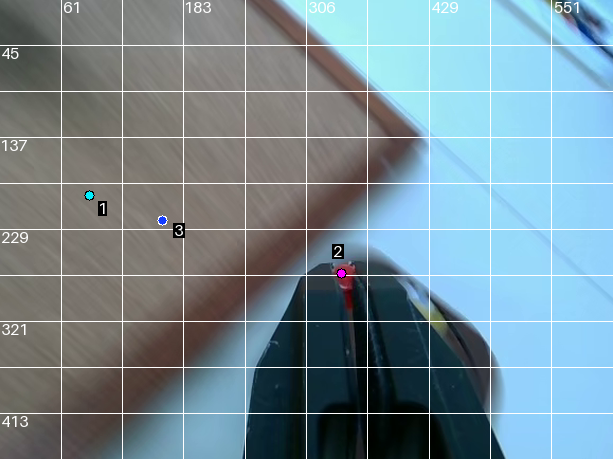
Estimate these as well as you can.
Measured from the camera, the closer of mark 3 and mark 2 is mark 2.
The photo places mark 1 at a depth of 146 mm.
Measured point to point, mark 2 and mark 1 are 105 mm apart.
